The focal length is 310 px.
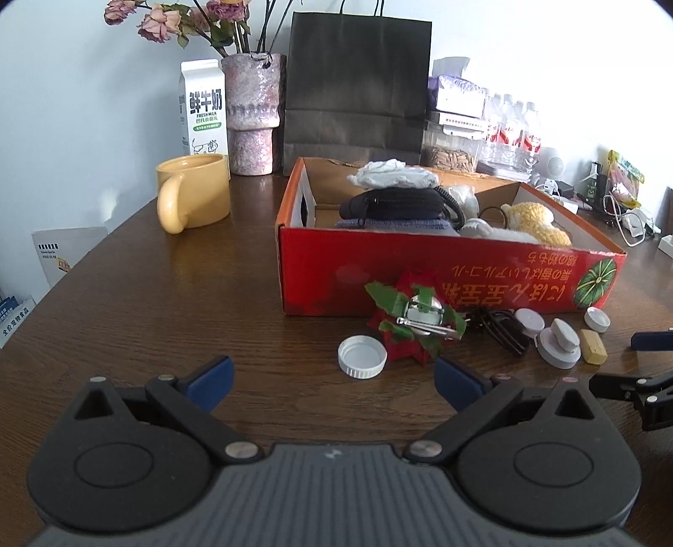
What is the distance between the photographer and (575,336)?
0.616ft

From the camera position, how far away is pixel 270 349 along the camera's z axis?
0.659 feet

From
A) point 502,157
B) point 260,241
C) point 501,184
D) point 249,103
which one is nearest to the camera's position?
point 260,241

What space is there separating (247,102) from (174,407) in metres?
0.543

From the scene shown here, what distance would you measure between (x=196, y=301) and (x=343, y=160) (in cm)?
41.2

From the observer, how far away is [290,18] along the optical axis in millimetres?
468

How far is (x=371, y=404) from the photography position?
6.62 inches

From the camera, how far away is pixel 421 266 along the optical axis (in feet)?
0.666

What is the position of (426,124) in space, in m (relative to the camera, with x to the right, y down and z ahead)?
(0.169, -0.289, 0.512)

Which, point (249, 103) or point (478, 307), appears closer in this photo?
point (478, 307)

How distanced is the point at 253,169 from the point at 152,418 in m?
0.554

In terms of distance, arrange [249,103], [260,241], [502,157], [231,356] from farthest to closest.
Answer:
[502,157] > [249,103] > [260,241] > [231,356]

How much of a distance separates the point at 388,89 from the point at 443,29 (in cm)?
24.1

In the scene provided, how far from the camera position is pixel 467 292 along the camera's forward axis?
0.721 feet

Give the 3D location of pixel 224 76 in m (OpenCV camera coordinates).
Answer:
(-0.189, -0.352, 0.434)

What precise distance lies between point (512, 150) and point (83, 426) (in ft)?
2.542

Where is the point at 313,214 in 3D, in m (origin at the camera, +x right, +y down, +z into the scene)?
(-0.025, -0.081, 0.380)

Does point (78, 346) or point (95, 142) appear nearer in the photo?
point (78, 346)

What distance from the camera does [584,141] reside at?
584 millimetres

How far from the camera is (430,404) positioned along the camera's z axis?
6.61 inches

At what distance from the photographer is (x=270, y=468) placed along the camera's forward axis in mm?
53

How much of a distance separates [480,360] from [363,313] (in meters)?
0.092
